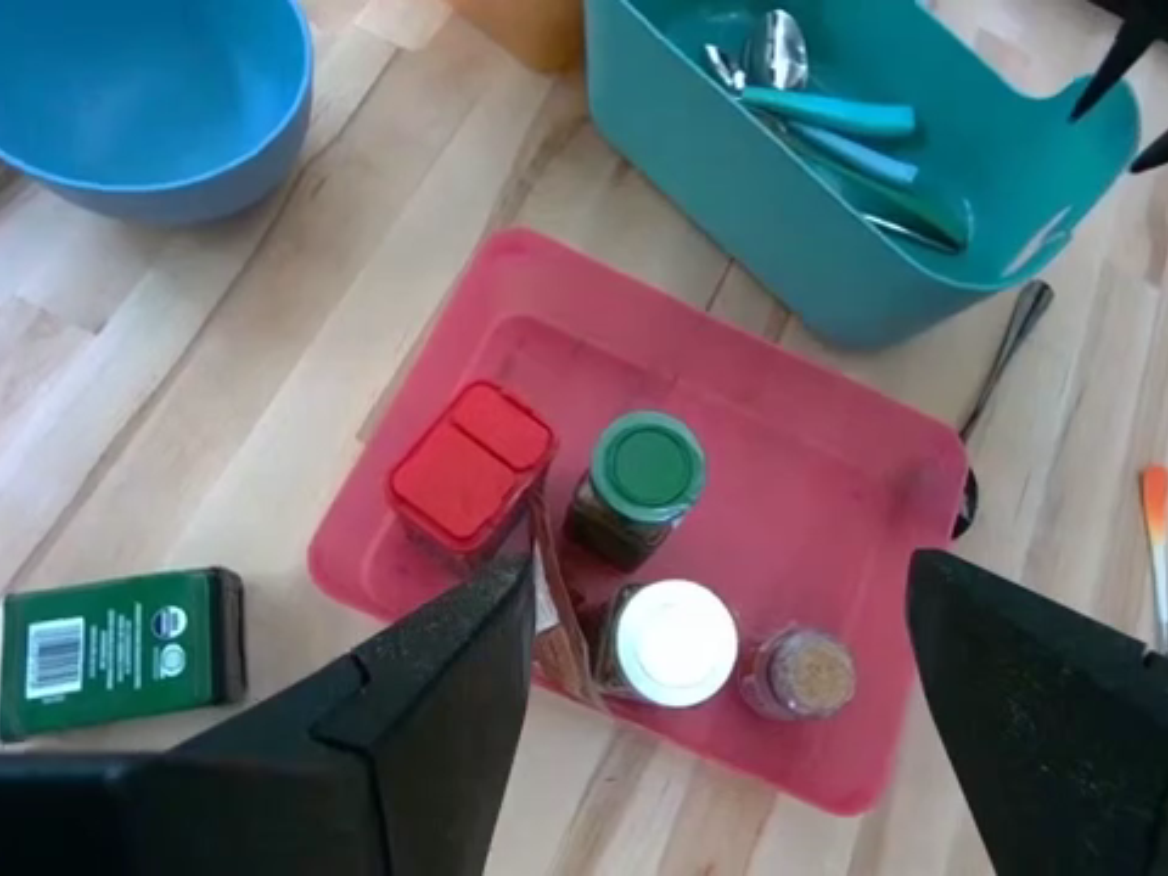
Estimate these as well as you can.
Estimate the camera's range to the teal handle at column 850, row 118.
468 mm.
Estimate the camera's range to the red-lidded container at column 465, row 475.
310 mm.
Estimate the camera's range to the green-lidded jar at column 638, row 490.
296 mm.
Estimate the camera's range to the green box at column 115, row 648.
314 mm.
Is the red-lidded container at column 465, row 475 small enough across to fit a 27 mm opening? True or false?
False.
